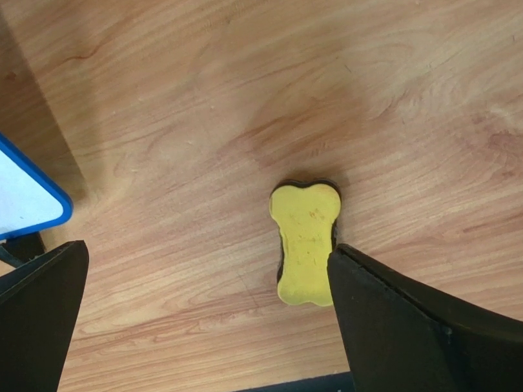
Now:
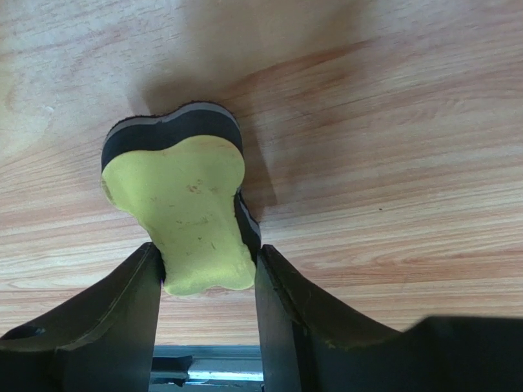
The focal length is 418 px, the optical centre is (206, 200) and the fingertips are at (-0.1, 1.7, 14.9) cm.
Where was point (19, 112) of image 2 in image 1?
[118, 176]
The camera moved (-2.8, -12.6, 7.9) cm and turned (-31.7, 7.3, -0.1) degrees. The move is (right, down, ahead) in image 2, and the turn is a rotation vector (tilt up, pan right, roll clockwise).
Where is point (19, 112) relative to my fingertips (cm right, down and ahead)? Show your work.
In image 1: (118, 176)
Lens distortion: small
Without the rotation = (118, 176) rotated by (31.7, -7.3, 0.1) degrees = (32, -100)
Disparity in y = -100 - 112 = -212 px
Pixels from centre = -100 - 200 = -300 px
Depth = (focal length × move down - pixels from centre × move ahead) / disparity = (418 × (-12.6) - (-300) × 7.9) / (-212) = (-5266.8 - (-2370)) / (-212) = -2896.8 / (-212) = 13.7 cm
Right of the camera = (x - centre x) × depth / focal length = (19 - 206) × 13.7 / 418 = -6.1 cm
Down from the camera = (y - centre y) × depth / focal length = (112 - 200) × 13.7 / 418 = -2.9 cm
Offset = (right, down, depth) - fingertips = (-6.1, -2.9, 13.7) - (-0.1, 1.7, 14.9) = (-6.0, -4.6, -1.2) cm
Between the fingers? no
